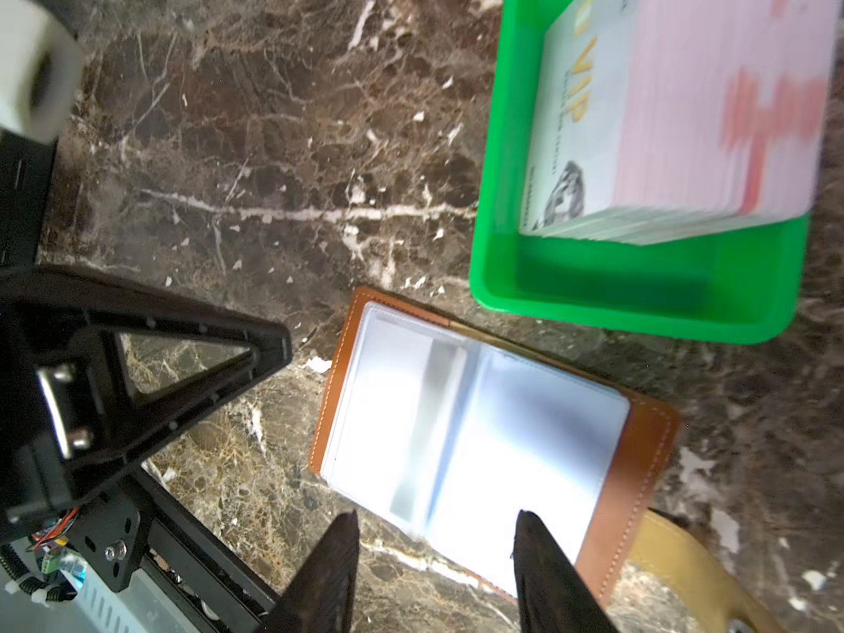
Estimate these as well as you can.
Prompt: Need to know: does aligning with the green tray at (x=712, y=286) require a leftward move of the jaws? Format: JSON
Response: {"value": false}

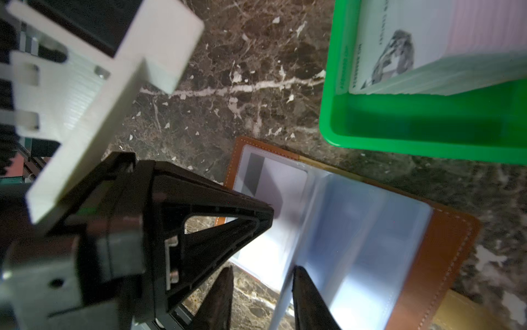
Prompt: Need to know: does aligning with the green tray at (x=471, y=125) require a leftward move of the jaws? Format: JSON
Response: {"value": false}

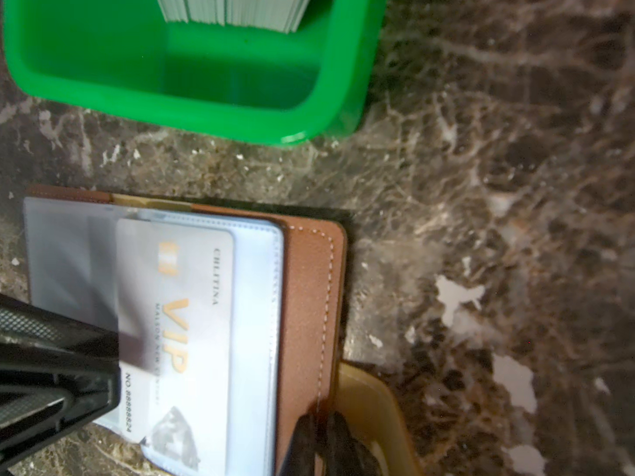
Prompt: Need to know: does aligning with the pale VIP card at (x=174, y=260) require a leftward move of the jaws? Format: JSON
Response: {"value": true}

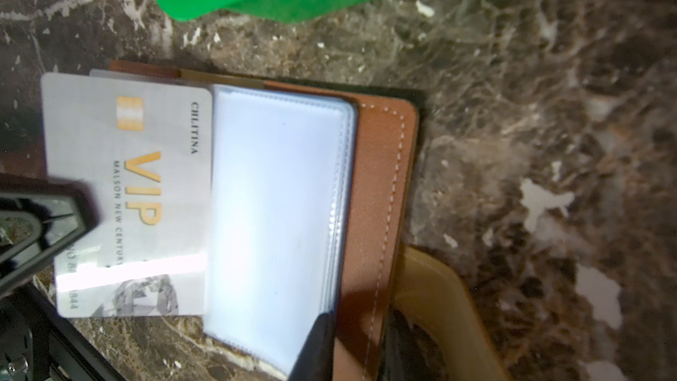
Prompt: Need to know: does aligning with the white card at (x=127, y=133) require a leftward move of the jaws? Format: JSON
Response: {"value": true}

